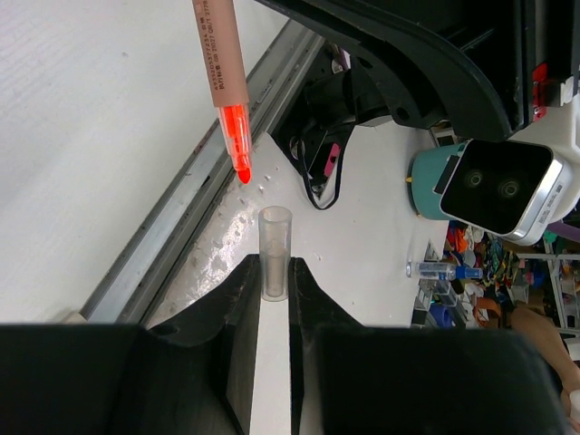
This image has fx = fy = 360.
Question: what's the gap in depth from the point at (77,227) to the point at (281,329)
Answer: The point at (281,329) sits 159mm further back.

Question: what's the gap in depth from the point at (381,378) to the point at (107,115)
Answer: The point at (107,115) sits 238mm further back.

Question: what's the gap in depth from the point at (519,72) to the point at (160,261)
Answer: The point at (160,261) sits 196mm further back.

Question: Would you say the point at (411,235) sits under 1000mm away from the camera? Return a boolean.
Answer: true

